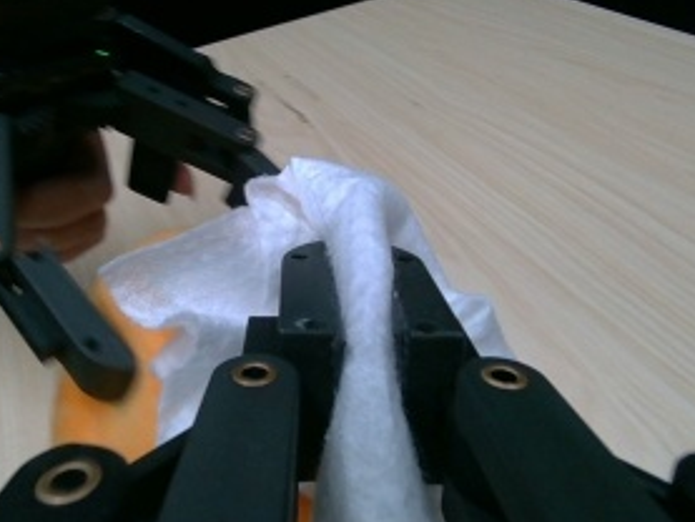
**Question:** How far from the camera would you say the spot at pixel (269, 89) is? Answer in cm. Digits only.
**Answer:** 45.5

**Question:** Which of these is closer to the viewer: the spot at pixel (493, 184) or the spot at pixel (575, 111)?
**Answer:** spot at pixel (493, 184)

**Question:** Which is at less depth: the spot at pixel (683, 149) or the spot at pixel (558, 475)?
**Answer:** spot at pixel (558, 475)

